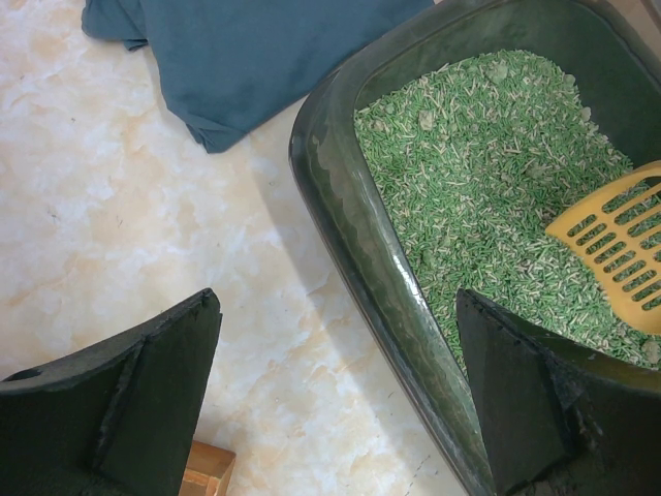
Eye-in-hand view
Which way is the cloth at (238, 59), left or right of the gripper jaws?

The answer is left.

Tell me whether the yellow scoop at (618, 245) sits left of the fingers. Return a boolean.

false

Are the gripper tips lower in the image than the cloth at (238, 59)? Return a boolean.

True.

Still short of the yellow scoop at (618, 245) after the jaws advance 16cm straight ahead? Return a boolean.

false

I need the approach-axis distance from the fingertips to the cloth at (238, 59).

22.6cm in the pointing direction.

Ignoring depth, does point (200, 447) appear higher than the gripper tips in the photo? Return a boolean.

False.

